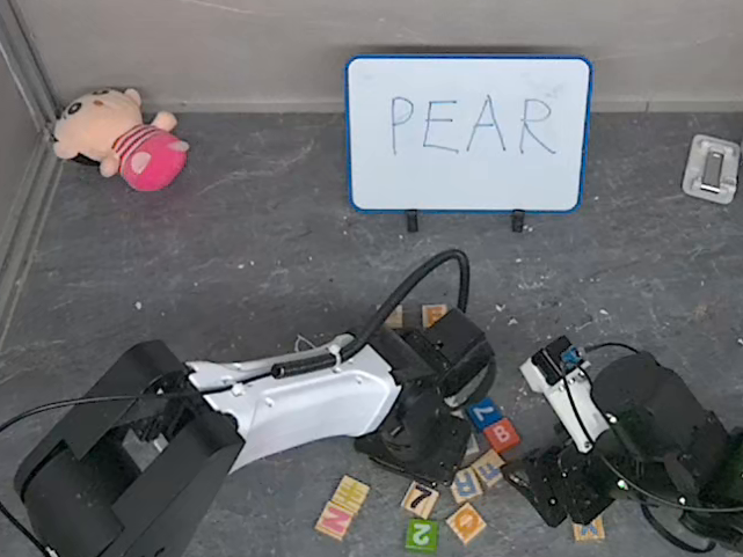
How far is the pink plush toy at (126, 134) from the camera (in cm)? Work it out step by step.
True size ≈ 19.0 cm
Edges: (60, 106), (192, 162)
Size in pixels = √((192 − 60)² + (162 − 106)²) = 143 px
Focal length ≈ 840 px
Distance from the camera = focal length × true size ÷ size in pixels = 840 × 19.0 ÷ 143 = 111.6 cm
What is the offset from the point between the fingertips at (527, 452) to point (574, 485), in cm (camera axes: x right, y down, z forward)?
2.5, -0.4, -10.3
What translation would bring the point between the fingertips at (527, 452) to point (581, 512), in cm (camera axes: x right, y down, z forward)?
3.1, 1.8, -10.4
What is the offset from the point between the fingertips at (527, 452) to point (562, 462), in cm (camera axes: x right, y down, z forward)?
1.5, -2.5, -10.6
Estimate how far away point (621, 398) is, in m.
0.63
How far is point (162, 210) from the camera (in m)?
1.12
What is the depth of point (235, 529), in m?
0.86
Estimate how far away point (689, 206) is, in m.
1.13
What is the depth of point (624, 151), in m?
1.19
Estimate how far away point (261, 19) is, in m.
1.16
